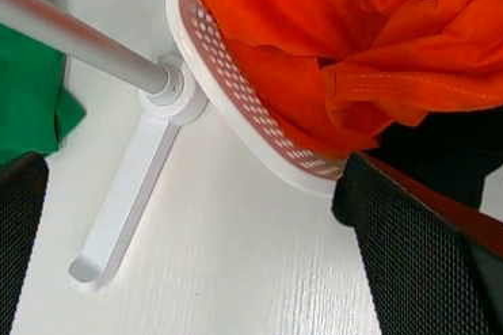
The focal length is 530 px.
From the lens, the white basket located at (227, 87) is about 37.2 cm away.
Relative to the end effector, the white basket falls on the right.
